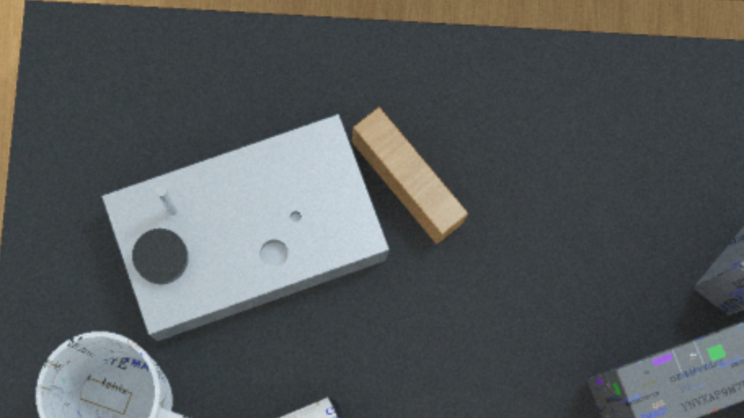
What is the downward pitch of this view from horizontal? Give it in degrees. 77°
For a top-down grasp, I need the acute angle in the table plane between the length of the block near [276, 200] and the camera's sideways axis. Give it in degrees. 20°
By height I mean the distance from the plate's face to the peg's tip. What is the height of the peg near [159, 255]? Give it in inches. 0.4 inches
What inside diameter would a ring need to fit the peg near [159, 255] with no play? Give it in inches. 1.6 inches
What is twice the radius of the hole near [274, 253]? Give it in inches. 0.8 inches
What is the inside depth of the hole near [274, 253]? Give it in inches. 0.4 inches
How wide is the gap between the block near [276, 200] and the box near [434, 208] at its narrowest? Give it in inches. 0.3 inches
